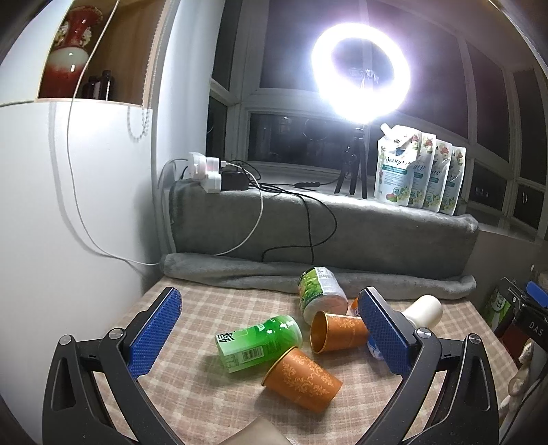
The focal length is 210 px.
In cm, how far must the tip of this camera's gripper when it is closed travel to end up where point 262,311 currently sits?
28.9

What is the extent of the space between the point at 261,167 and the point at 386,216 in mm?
881

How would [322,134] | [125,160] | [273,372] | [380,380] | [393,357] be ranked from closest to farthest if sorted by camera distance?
[393,357], [273,372], [380,380], [125,160], [322,134]

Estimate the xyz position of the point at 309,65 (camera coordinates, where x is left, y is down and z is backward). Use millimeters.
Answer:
(-227, -940, -938)

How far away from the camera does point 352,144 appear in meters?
0.464

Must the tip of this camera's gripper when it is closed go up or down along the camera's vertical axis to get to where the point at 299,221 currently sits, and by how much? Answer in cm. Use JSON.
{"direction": "up", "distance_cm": 4.9}

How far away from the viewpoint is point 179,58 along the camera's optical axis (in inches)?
15.79

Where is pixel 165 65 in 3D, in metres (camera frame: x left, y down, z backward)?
(0.260, -0.403, -0.359)

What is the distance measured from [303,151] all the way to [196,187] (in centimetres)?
87.6

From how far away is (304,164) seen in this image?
119.5cm

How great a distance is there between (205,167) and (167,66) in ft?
1.017

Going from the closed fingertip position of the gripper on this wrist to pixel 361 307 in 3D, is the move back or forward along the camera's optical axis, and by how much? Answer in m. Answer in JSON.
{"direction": "back", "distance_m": 0.028}

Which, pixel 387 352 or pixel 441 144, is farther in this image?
pixel 441 144

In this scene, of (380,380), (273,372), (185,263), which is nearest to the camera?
(273,372)

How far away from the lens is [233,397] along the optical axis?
0.696 feet

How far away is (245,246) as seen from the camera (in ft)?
1.567

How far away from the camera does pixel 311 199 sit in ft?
1.419

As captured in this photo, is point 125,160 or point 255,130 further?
point 255,130

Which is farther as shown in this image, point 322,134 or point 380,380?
point 322,134

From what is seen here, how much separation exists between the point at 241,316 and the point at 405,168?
1.772ft

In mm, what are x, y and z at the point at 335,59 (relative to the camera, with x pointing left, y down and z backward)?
(-169, -433, -396)

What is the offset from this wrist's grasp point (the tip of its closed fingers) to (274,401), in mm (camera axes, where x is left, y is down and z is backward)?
(-6, 198, -82)

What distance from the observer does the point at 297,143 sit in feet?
3.793

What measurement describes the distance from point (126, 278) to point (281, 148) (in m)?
1.053

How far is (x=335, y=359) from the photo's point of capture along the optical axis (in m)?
0.285

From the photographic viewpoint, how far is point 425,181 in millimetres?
485

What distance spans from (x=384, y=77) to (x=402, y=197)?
1.145 ft
